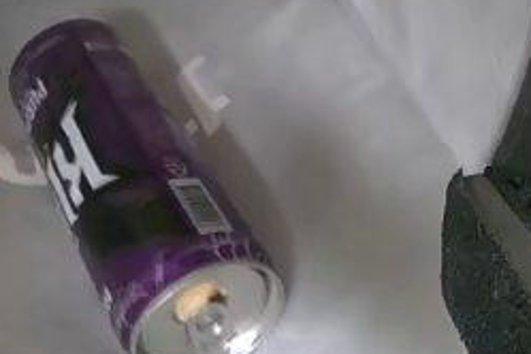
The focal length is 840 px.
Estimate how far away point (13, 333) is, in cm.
27.6
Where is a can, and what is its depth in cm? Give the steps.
Position in the image: (146, 199)
Edge pixels: (70, 230), (200, 165)
Size in the image = sqrt((200 - 70)^2 + (230 - 165)^2) = 145 px
Physical size ≈ 5.1 cm
Distance from the camera = focal length * physical size / size in the image = 840 * 5.1 / 145 = 29.5 cm
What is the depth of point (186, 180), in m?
0.288
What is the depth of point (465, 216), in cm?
10.6
